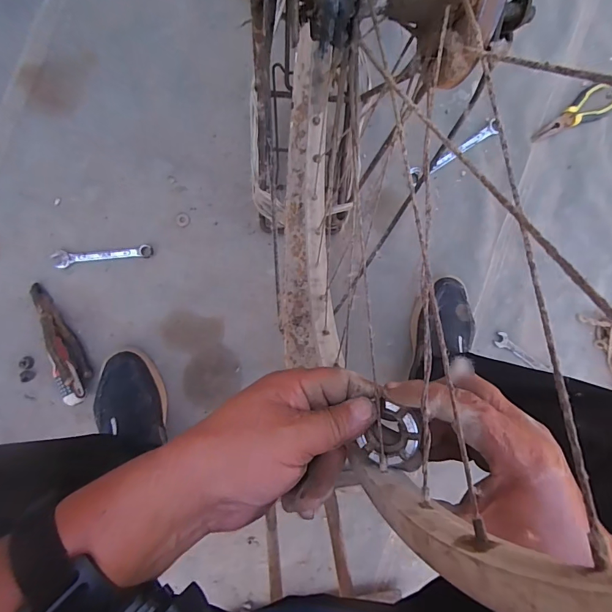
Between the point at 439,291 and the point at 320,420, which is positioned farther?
the point at 439,291

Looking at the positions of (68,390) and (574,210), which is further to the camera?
(574,210)

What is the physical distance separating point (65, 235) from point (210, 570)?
59.8cm

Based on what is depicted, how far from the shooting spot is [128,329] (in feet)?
1.996

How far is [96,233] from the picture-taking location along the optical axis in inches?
23.78

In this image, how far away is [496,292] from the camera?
68.8 centimetres

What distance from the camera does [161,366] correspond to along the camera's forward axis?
61.5cm

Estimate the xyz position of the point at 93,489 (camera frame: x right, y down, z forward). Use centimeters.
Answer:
(-11.2, 9.6, 20.2)

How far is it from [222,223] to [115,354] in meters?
0.266

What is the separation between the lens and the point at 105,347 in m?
0.603

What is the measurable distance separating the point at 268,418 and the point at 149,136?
0.551 m

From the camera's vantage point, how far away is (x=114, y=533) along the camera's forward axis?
0.191m

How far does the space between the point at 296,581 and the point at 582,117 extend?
942mm

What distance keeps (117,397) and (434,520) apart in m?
0.529

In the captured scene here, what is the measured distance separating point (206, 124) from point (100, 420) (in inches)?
19.13

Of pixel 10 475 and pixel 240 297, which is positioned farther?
pixel 240 297

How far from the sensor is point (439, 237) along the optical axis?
2.214 ft

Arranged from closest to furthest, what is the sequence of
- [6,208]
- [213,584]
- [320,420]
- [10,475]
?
[320,420] → [10,475] → [6,208] → [213,584]

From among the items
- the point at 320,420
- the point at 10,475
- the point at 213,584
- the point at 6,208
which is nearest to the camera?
the point at 320,420

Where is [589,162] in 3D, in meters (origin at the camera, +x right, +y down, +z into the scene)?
(0.522, -0.264, 0.710)

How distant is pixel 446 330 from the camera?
62.3cm

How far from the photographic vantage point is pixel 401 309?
66.0 cm

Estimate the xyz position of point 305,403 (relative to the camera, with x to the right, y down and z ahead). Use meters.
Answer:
(-0.001, 0.059, 0.233)
